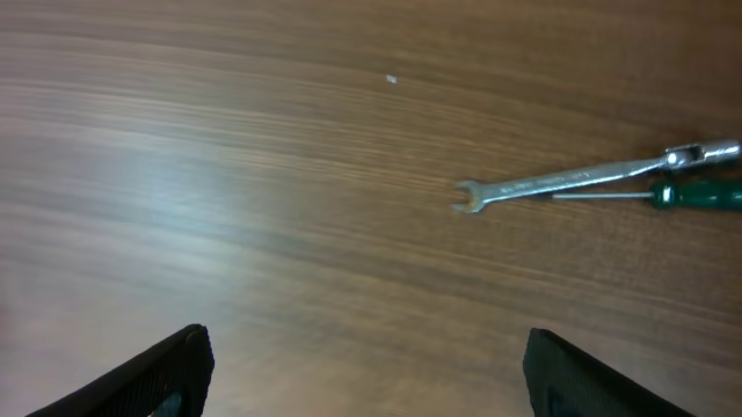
**Tell me which way, left or right, the TCP should go for the green handle.**
right

**Tell me which way, left or right, the TCP should go for the silver wrench.**
right

**How much higher or lower than the tool line is the silver wrench, as seen by the wrist camera in inches?**
0.5 in up

**Would moving the gripper 3 in in its pointing direction leave it still before the silver wrench?**
yes

**how much further forward from the gripper tips to the green handle
Report lengths in inches.**
about 4.6 in

